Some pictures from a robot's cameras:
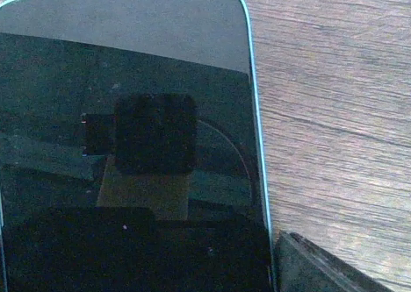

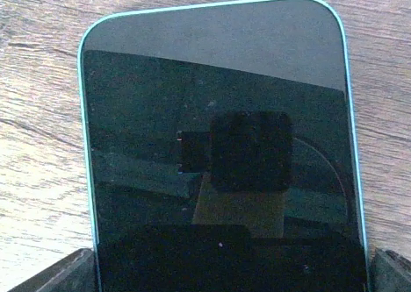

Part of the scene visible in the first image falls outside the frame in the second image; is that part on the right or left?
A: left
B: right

B

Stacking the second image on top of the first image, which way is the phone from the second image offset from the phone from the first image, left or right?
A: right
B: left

A

